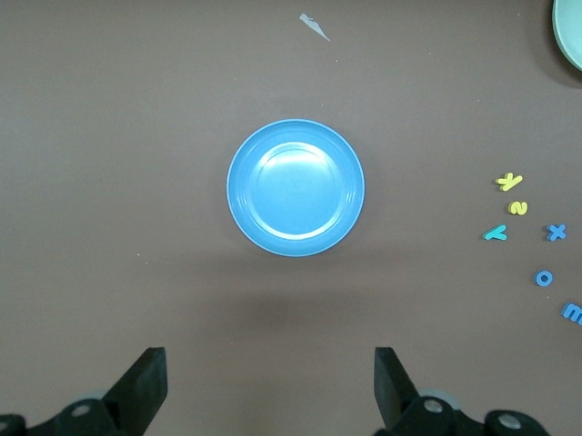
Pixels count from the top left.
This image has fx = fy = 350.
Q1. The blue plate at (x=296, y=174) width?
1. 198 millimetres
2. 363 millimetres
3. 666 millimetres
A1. 1

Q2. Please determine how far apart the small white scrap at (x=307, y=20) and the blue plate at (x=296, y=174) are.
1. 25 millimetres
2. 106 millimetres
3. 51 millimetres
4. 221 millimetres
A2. 4

